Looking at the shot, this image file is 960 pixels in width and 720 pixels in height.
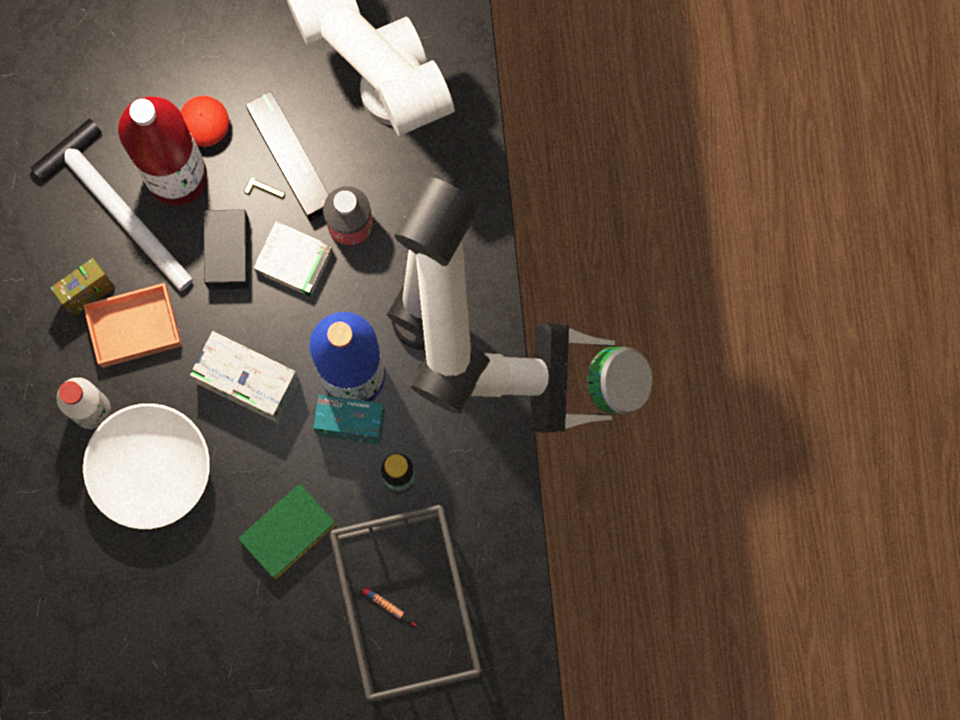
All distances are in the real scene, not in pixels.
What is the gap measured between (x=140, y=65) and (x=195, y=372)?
478 millimetres

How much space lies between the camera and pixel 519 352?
112.87 inches

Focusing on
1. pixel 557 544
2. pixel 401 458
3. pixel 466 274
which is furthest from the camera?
pixel 557 544

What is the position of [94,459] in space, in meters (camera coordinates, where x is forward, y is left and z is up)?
(2.802, 0.529, -0.137)

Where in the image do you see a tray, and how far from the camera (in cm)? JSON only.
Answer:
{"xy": [132, 325], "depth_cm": 286.9}

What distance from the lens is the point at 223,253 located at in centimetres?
284.3

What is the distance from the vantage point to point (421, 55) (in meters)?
2.73

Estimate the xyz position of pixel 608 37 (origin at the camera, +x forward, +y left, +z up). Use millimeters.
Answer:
(3811, -240, 602)

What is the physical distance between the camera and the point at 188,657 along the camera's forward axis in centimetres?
279.0

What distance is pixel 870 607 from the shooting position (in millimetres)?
3625

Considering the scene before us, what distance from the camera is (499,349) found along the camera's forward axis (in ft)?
9.41

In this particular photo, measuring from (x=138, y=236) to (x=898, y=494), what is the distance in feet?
4.99

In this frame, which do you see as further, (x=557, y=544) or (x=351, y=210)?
(x=557, y=544)

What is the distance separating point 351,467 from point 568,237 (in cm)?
103.8

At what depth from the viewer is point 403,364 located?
2.86m

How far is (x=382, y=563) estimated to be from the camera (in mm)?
2814

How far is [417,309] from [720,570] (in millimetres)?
1180

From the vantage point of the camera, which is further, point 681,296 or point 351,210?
point 681,296
